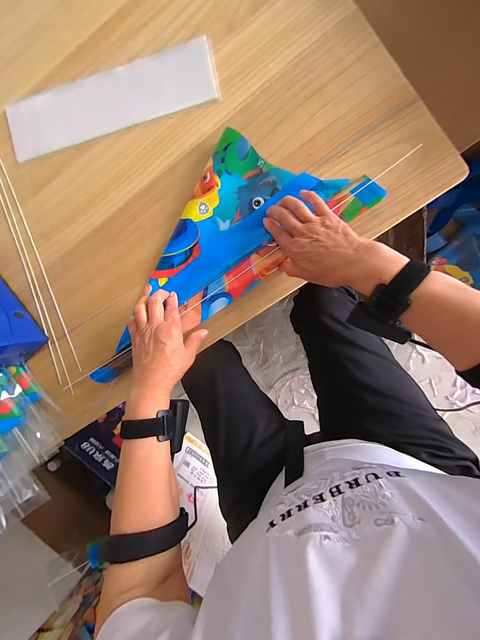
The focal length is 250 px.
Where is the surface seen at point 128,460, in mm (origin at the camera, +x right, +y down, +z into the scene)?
(-127, 161, 283)

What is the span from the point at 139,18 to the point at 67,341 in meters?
0.533

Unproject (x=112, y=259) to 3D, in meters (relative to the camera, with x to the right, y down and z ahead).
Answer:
(-0.211, -0.100, 0.410)

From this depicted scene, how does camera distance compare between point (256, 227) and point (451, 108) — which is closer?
point (256, 227)

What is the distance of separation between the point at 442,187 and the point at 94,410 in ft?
2.090

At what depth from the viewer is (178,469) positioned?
75.9 cm

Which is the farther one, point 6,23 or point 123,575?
point 6,23

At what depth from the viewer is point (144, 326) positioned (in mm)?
343

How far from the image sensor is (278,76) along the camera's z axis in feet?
1.202

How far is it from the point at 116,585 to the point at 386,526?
0.812 feet

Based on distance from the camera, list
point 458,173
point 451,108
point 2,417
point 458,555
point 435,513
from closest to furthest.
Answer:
point 458,555 → point 435,513 → point 458,173 → point 2,417 → point 451,108

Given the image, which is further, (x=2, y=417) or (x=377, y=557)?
(x=2, y=417)

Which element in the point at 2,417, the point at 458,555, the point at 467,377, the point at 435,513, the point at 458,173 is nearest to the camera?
the point at 458,555

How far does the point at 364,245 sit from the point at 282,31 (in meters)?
0.361

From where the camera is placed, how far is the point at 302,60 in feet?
1.187

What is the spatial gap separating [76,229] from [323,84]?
0.444m

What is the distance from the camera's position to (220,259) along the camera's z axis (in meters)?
0.385

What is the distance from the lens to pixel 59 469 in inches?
30.90

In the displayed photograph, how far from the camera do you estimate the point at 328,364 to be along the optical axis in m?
0.407

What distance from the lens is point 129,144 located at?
1.300ft

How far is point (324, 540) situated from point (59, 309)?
18.91 inches

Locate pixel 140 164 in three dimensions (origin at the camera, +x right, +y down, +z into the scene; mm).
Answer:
(-161, -251, 398)

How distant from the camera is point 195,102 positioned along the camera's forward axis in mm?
382
